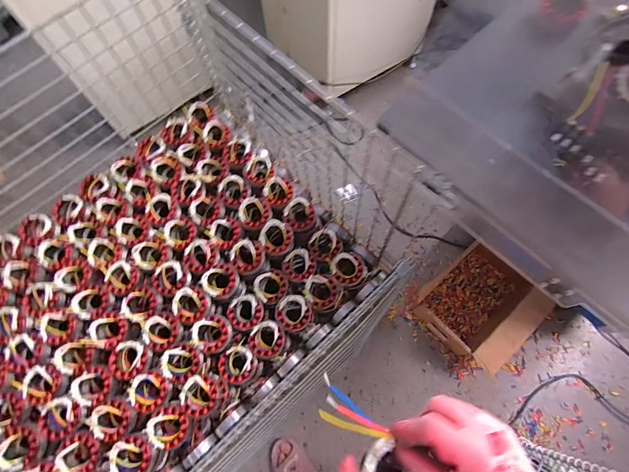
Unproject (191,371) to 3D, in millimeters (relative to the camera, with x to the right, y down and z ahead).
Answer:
(-279, 307, 783)

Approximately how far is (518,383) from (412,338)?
0.35 metres

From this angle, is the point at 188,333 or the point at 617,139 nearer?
the point at 617,139

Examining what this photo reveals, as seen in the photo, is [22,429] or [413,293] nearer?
[22,429]

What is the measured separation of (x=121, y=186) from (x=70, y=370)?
0.47 meters

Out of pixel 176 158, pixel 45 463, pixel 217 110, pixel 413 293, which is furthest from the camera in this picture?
pixel 413 293

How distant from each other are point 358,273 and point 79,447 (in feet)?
2.40

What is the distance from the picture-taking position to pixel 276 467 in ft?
3.45

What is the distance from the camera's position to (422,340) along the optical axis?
3.919 ft

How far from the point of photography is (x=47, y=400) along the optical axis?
30.65 inches

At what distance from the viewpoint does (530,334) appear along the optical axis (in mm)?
1138

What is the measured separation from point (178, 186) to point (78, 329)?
429mm

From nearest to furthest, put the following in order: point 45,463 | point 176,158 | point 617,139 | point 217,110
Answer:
point 617,139 < point 45,463 < point 176,158 < point 217,110

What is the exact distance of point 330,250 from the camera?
0.91m

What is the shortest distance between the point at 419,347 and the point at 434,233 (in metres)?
0.43

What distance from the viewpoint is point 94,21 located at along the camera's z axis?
2.369 feet

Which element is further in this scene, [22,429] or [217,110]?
[217,110]

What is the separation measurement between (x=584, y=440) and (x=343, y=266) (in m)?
0.95

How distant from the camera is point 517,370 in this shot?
1125 millimetres

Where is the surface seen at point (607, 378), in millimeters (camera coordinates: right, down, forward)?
(947, 461, 1113)

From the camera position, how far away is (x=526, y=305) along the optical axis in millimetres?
1119

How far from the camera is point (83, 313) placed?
82.1cm

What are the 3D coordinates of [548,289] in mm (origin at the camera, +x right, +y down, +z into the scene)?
(369, 85, 543)
